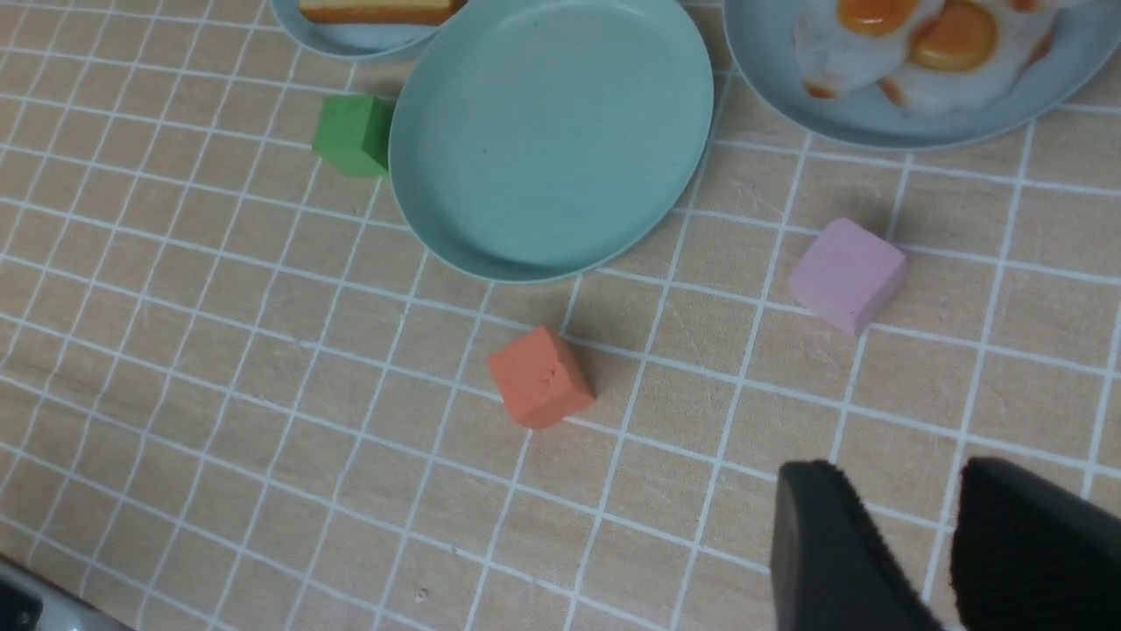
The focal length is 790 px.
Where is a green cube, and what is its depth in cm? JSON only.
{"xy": [356, 115], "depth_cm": 45.6}
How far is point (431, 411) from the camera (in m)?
0.428
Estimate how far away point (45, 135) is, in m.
0.595
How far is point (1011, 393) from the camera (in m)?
0.338
